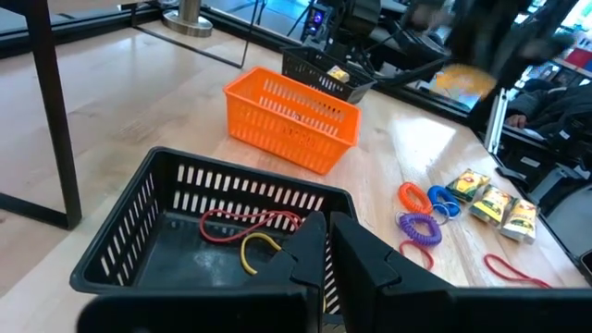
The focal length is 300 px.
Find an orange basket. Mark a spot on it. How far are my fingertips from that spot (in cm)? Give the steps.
Where the fingertips would meet: pixel (326, 221), depth: about 11.0 cm
Orange basket: pixel (294, 121), depth: about 31.7 cm
Ahead = object depth - fingertip depth = 31.7 - 11.0 = 20.7 cm
Right of the fingertips: about -1.4 cm
Down from the fingertips: about -7.0 cm
Straight-line distance = sqrt(ahead^2 + right^2 + down^2) = sqrt(20.7^2 + (-1.4)^2 + (-7.0)^2) = 21.9 cm
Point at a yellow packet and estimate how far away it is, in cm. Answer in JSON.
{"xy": [519, 229], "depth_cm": 37.2}
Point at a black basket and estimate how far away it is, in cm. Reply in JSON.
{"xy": [305, 72], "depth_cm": 52.0}
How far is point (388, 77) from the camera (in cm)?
71.2
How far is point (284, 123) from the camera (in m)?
0.323
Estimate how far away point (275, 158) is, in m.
0.355
